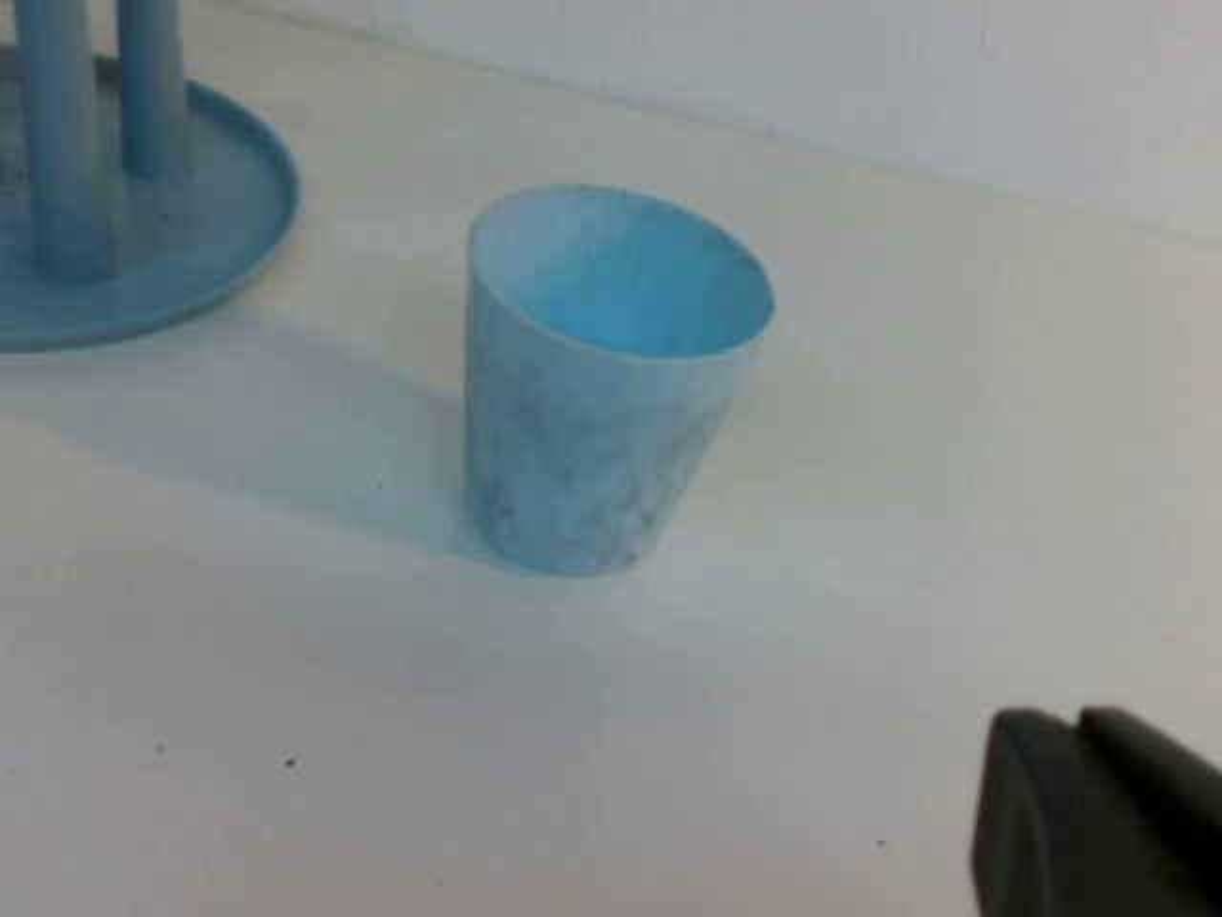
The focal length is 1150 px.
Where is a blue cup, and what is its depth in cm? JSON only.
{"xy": [606, 373], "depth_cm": 25.9}
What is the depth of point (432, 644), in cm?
29.5
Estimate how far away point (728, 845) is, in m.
0.272
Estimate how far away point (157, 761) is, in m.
0.256
